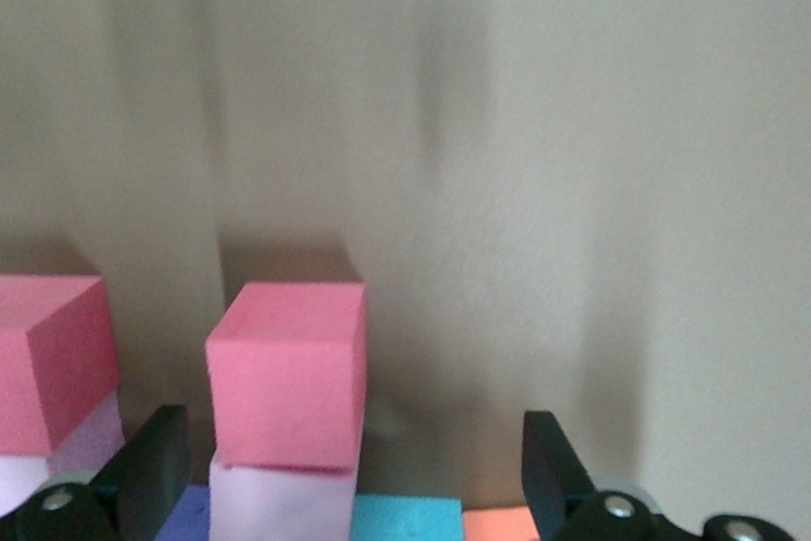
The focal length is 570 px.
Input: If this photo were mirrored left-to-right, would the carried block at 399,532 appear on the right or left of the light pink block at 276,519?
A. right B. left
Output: B
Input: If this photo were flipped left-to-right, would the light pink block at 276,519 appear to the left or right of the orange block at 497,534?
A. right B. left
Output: A
